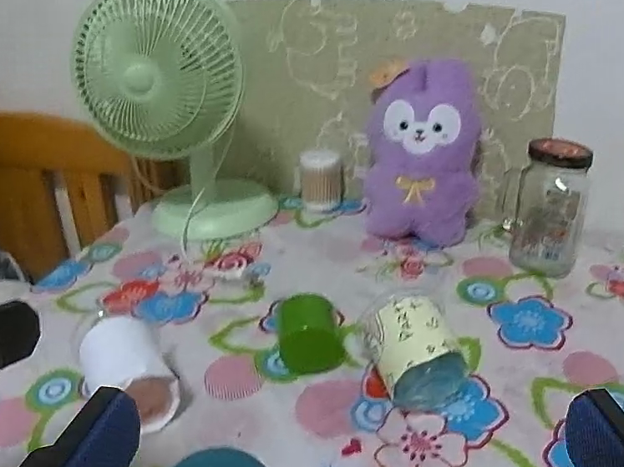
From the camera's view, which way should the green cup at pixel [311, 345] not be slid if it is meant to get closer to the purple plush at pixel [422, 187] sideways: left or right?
left
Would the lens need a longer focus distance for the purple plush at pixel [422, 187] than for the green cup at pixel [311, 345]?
yes
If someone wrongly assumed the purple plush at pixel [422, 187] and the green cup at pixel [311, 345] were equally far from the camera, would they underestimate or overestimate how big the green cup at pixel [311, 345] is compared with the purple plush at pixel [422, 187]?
overestimate
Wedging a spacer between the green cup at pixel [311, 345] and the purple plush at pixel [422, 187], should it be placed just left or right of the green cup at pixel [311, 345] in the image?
right
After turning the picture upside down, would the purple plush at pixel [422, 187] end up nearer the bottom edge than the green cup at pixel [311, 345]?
yes
